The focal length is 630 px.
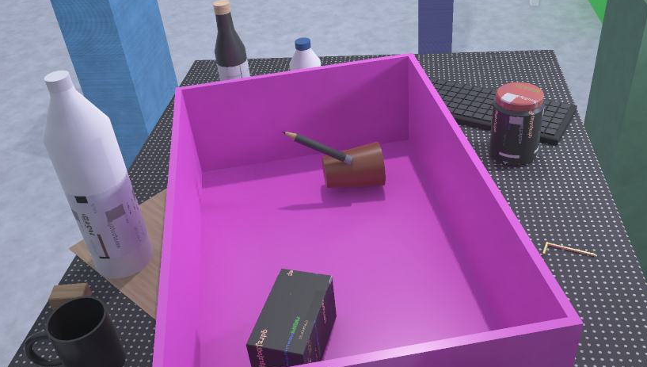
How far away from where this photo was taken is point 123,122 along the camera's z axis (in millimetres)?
2318

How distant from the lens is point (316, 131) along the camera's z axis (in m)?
1.11

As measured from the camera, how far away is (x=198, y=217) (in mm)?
986

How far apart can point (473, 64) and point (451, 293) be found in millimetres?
685

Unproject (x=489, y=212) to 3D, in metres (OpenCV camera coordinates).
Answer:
(0.202, 0.036, 0.769)

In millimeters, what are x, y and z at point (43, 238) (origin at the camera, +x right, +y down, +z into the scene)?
(-966, 192, 2168)

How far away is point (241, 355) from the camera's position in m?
0.80

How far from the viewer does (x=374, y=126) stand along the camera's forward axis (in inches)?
44.31

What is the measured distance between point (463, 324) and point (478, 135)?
1.477ft

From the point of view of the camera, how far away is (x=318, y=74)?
104.8 cm

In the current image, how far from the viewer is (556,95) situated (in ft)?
4.07

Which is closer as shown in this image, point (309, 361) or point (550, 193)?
point (309, 361)

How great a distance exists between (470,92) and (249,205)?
511mm

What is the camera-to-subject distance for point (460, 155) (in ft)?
2.79

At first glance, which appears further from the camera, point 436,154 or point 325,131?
point 325,131

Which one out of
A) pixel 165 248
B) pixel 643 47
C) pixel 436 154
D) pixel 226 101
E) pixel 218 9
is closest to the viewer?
pixel 165 248

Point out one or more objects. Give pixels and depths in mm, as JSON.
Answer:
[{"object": "mug", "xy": [85, 349], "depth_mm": 741}, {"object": "hex key", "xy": [565, 248], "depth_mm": 899}, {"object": "jar", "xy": [516, 124], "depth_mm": 1014}, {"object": "bottle", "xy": [95, 180], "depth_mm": 827}]

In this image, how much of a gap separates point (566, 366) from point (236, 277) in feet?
1.53
